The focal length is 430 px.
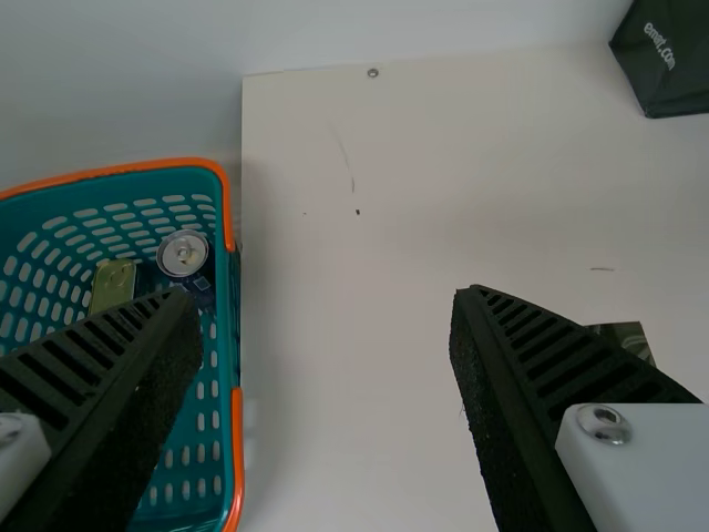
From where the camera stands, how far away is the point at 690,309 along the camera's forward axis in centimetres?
41.2

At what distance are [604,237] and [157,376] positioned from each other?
0.468 m

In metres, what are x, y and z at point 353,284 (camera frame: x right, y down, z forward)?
(0.000, 0.025, 0.435)

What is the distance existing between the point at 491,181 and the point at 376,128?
14.8cm

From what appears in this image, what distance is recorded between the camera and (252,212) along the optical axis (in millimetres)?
474

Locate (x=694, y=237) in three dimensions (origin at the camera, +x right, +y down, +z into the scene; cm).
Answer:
(35.1, -2.2, 44.2)

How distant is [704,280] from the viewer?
1.386ft

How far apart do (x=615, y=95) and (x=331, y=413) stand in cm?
49.7

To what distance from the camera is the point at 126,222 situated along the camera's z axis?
51.4 centimetres

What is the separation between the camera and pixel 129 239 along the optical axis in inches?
21.26

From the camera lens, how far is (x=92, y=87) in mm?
546

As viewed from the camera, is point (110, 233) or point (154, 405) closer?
point (154, 405)

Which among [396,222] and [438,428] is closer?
[438,428]

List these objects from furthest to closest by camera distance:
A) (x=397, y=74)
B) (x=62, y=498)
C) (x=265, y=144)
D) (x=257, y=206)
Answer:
(x=397, y=74), (x=265, y=144), (x=257, y=206), (x=62, y=498)

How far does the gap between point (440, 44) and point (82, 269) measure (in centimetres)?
53.4

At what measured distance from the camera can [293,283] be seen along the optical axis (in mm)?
439

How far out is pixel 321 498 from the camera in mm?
358

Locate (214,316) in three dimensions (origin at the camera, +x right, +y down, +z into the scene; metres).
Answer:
(-0.184, 0.075, 0.566)

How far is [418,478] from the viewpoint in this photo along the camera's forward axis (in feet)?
1.187

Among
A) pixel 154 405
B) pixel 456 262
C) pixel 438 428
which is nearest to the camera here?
pixel 154 405

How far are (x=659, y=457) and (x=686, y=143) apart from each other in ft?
1.865

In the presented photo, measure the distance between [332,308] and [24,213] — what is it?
1.130 ft

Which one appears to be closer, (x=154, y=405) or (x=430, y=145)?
(x=154, y=405)
